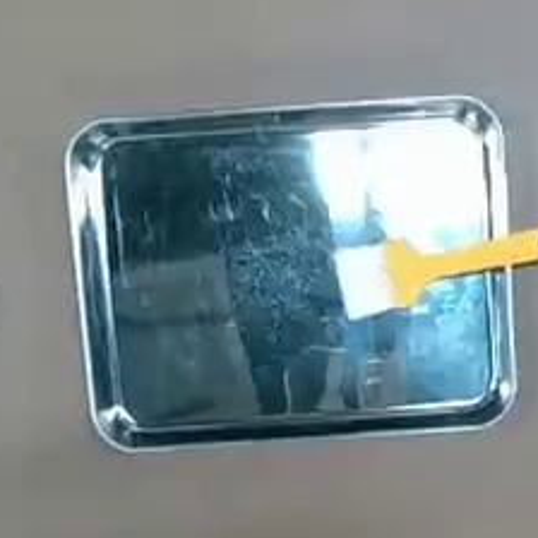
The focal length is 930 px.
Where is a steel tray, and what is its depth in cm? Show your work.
Pixel: (291, 272)
Edges: (281, 109), (303, 435)
Size in pixels = sqrt((303 - 281)^2 + (435 - 109)^2) = 327 px
Real size ≈ 20.4 cm
Depth = focal length * real size / size in pixels = 930 * 20.4 / 327 = 58.0 cm
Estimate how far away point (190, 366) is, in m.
0.592
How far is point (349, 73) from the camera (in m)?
0.576
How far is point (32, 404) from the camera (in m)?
0.593
